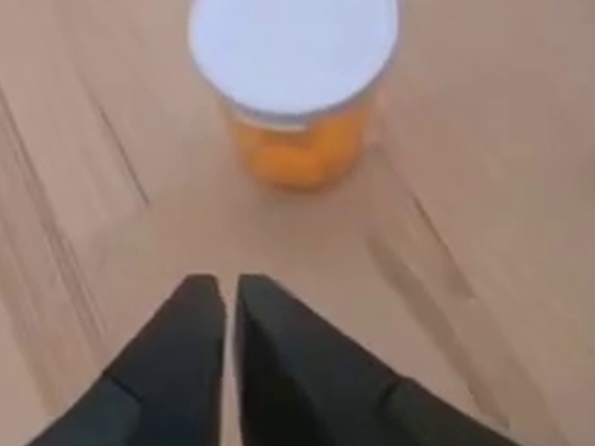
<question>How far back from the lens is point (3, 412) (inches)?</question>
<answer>It's about 8.2 inches away.</answer>
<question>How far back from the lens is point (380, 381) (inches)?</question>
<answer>It's about 3.0 inches away.</answer>
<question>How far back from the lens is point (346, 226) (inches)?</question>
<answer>It's about 8.4 inches away.</answer>
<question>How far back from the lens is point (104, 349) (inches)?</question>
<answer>It's about 8.3 inches away.</answer>
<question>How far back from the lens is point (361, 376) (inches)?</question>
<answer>It's about 3.0 inches away.</answer>
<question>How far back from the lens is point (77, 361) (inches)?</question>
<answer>It's about 8.3 inches away.</answer>
